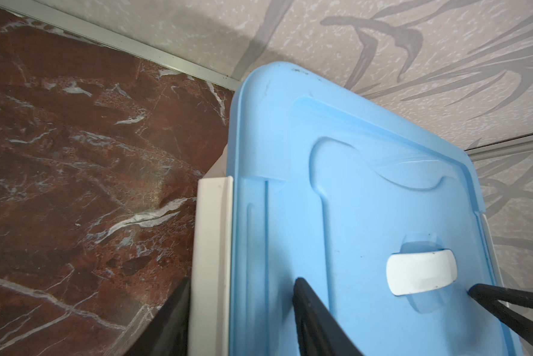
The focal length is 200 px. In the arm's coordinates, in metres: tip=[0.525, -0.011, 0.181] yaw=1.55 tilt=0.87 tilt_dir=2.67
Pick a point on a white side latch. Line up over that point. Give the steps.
White side latch: pixel (211, 245)
Spot straight below the gripper: (242, 291)
Error right in the picture ≈ -0.018 m
Error up in the picture ≈ 0.020 m
Picture right, in the arm's axes = (cos(yaw), sin(yaw)) = (cos(1.55), sin(1.55)) = (0.021, 1.000)
Picture up, in the arm's axes = (-sin(yaw), cos(yaw)) = (-1.000, 0.021)
Move = error right * picture right + error up * picture up = -0.018 * (0.021, 1.000) + 0.020 * (-1.000, 0.021) = (-0.020, -0.018) m
Goal = tip + move = (0.525, -0.011) + (-0.020, -0.018) = (0.505, -0.029) m
Length of the move = sqrt((-0.020)^2 + (-0.018)^2) = 0.027 m
Lined up already (within 0.02 m)? 0.027 >= 0.02, so no
